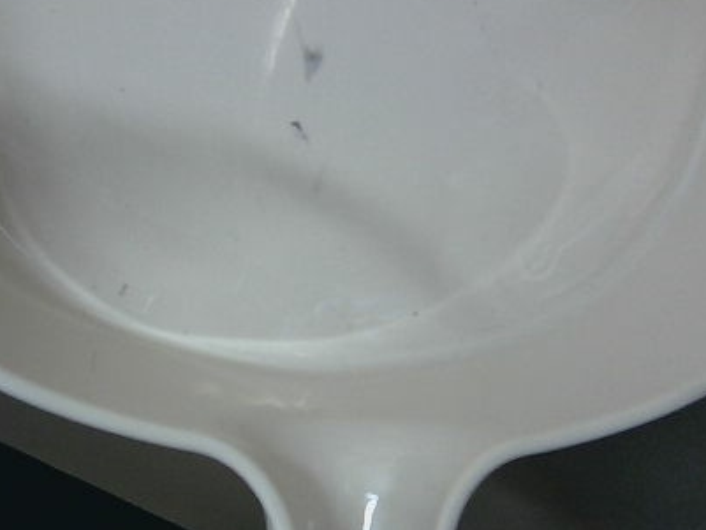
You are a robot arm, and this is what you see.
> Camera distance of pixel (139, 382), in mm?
155 millimeters
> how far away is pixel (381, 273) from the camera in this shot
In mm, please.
183 millimeters
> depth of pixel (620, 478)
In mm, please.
565 millimeters
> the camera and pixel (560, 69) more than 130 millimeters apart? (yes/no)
Yes
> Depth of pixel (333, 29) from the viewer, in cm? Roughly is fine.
18 centimeters
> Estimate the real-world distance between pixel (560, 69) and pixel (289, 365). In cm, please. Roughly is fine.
9 centimeters
